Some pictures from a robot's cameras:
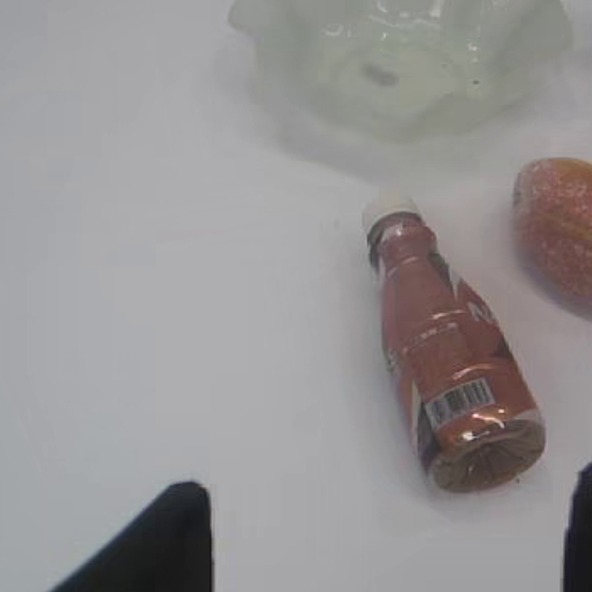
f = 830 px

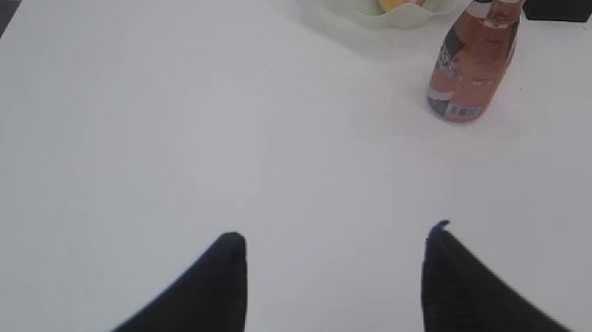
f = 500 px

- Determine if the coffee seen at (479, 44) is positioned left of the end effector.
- no
